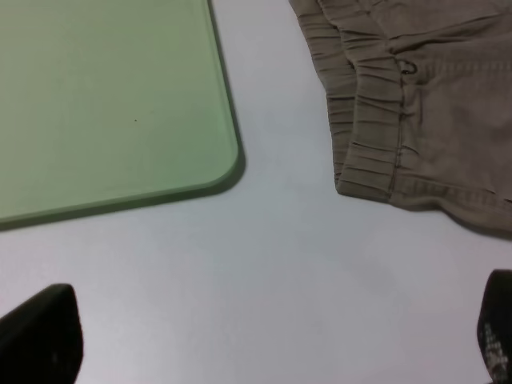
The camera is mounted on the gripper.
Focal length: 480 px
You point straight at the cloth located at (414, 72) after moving 137 mm right and 6 mm up.
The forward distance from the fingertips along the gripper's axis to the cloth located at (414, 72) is 343 mm.
